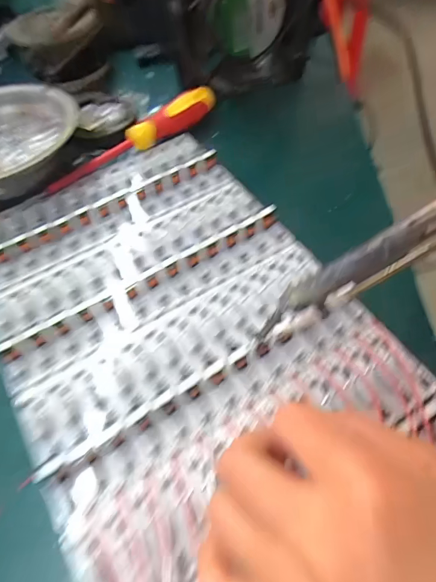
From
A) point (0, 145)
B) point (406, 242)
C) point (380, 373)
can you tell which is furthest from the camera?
point (0, 145)

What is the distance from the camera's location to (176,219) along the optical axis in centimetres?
27.3

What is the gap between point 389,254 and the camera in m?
0.163

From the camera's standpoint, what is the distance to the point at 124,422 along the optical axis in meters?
0.180

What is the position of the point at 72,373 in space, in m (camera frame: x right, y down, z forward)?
(-0.082, 0.047, 0.210)

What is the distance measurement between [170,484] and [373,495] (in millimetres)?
103

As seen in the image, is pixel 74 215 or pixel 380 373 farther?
pixel 74 215

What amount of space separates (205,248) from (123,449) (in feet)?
0.421

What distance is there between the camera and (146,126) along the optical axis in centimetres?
31.7

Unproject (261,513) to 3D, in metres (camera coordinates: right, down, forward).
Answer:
(0.014, 0.074, 0.121)

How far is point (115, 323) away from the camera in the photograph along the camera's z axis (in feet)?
0.742

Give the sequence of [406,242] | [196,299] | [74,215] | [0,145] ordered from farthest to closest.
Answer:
[0,145]
[74,215]
[196,299]
[406,242]

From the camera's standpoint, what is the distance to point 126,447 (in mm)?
184

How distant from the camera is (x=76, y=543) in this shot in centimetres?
16.2

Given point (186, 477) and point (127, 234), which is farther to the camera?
point (127, 234)

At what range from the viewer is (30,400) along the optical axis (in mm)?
200

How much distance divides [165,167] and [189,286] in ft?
0.378

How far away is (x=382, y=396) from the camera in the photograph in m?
0.195

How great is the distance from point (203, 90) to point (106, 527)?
0.327m

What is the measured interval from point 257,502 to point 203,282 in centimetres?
14.2

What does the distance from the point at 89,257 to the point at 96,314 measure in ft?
0.165

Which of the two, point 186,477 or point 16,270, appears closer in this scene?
point 186,477

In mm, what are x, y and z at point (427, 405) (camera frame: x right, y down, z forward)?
(102, 56, 180)
